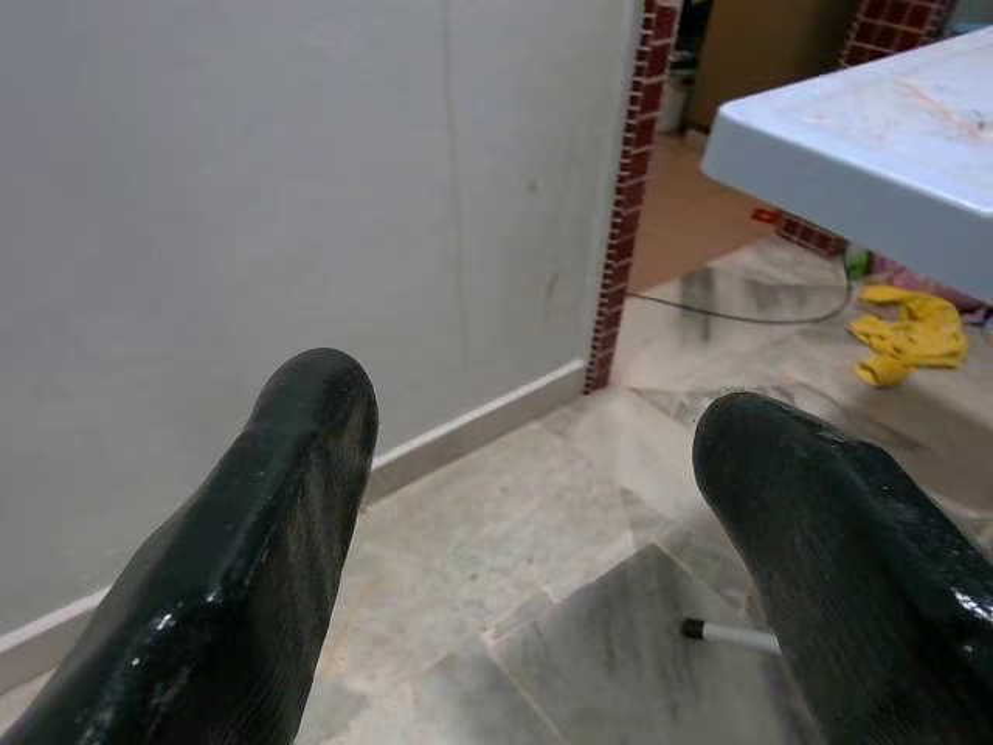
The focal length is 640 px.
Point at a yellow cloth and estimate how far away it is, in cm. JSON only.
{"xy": [909, 334], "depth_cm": 144.9}
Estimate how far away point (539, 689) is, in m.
0.870
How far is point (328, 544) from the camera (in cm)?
8.0
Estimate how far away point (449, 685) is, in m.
0.867
